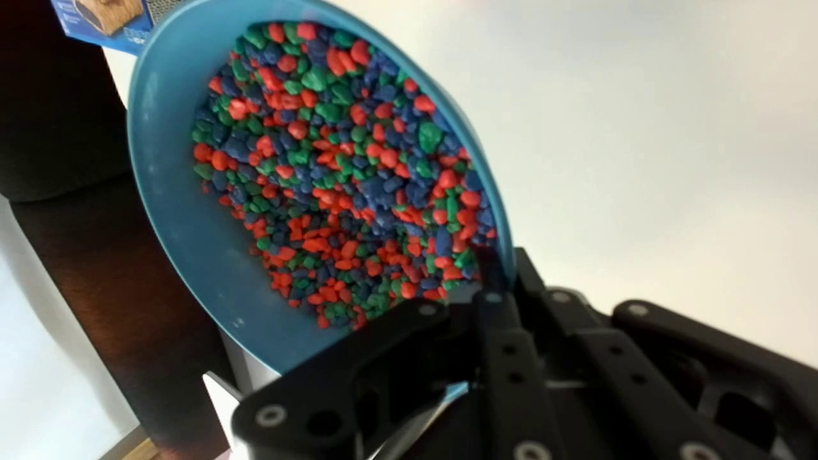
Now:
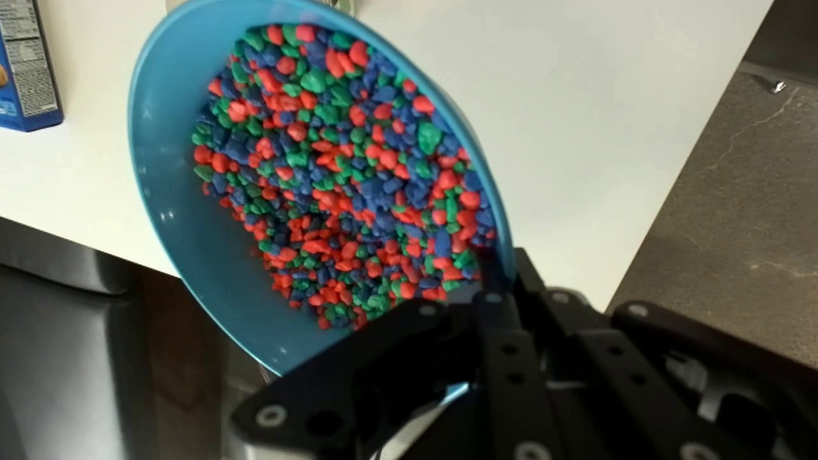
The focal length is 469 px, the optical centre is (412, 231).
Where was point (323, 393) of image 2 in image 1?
on the gripper
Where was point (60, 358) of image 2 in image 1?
hidden
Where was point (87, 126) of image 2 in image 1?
hidden
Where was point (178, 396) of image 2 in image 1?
hidden
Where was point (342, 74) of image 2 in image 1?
moved
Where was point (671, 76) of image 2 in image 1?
out of view
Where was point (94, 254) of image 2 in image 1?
hidden
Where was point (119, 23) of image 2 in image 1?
out of view
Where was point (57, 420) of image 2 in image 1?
hidden
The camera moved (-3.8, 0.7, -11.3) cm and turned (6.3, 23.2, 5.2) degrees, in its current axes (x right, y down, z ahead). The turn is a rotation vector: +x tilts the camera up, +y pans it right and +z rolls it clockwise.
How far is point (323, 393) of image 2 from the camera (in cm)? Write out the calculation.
In image 1: it moves with the camera, so can't triangulate
Estimated depth ≈ 9.0 cm
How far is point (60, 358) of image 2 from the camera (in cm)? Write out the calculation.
In image 1: hidden, so can't triangulate
Estimated depth ≈ 108.1 cm
